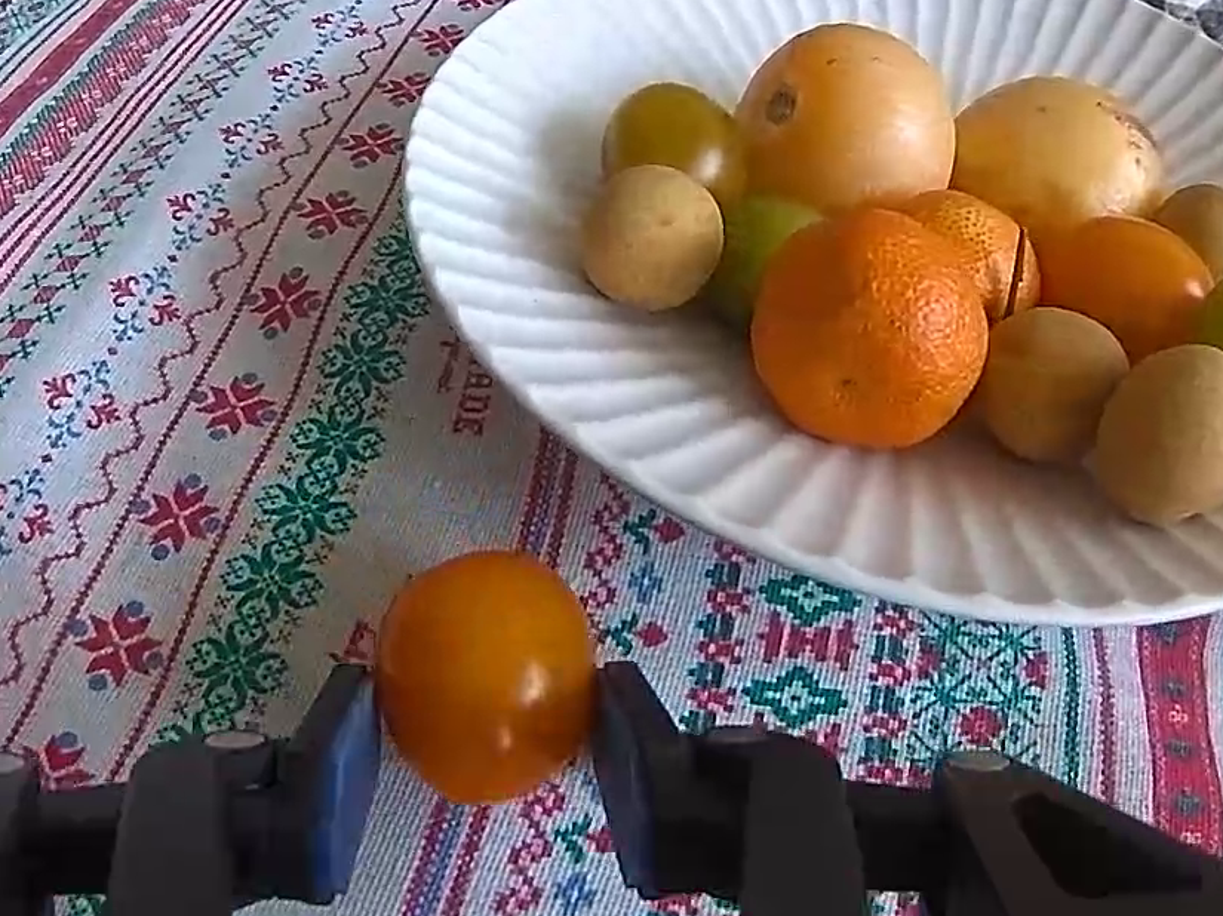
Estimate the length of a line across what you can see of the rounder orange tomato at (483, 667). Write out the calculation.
Actual span ≈ 3.1 cm
Opposite edges: (444, 563), (529, 788)
Span in pixels = √((529 - 444)² + (788 - 563)²) = 241 px
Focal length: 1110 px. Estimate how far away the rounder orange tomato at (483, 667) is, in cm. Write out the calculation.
Distance from the camera = focal length · actual span / span in pixels = 1110 · 3.1 / 241 = 14.3 cm
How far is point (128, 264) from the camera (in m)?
0.241
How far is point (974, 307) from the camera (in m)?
0.155
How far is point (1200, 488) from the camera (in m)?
0.137
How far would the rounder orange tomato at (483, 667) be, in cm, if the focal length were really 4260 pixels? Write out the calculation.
Distance from the camera = focal length · actual span / span in pixels = 4260 · 3.1 / 241 = 54.8 cm
